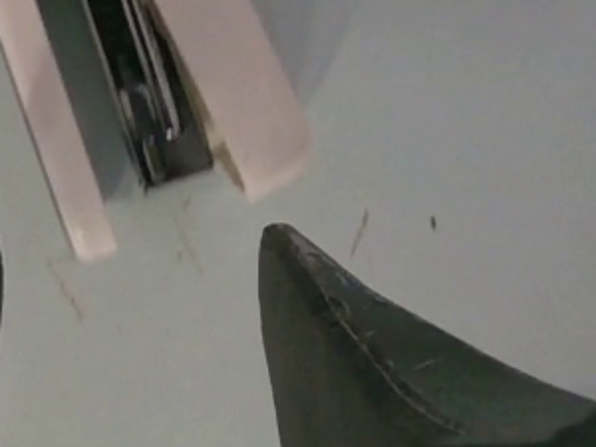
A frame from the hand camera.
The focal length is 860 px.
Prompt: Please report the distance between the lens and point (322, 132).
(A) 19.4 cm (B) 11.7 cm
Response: (A)

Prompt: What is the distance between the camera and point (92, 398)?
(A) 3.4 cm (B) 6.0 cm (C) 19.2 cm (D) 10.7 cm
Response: (C)

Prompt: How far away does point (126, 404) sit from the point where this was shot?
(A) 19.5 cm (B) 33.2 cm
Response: (A)

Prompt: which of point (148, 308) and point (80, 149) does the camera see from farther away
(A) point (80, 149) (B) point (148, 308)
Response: (B)

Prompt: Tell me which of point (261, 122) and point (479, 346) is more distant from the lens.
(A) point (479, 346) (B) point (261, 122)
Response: (A)

